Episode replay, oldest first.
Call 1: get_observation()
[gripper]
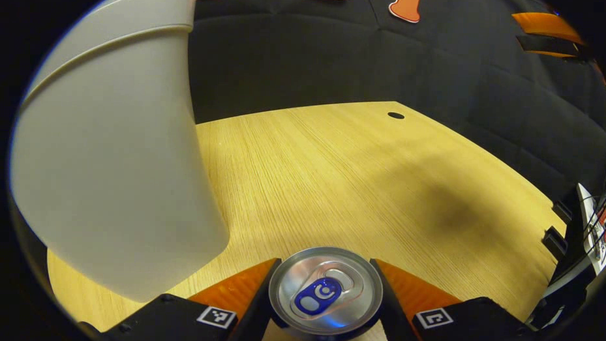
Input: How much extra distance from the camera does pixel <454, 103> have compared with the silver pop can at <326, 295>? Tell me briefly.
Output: Roughly 67.0 cm farther from the camera.
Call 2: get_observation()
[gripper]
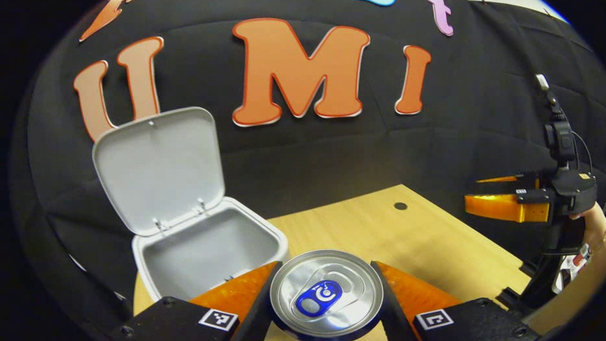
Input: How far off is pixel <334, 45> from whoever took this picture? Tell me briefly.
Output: About 47.9 cm.
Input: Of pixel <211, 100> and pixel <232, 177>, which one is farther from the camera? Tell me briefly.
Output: The more distant is pixel <232, 177>.
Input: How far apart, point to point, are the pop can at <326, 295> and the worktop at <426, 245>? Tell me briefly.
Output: I get 67.2 cm.
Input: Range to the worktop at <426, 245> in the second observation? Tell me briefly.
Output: The depth is 58.4 cm.
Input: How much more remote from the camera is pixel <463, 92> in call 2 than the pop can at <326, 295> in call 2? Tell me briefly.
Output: by 54.4 cm
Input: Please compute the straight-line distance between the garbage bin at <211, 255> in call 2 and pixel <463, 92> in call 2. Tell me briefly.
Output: approx 110.6 cm
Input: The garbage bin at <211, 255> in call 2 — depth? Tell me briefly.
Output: Roughly 42.4 cm from the viewpoint.
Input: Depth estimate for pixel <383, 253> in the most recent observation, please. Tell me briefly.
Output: It's 58.6 cm away.
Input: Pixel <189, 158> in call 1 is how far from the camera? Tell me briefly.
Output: 17.5 cm.
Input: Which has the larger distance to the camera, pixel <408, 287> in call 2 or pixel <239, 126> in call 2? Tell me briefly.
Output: That's pixel <239, 126> in call 2.
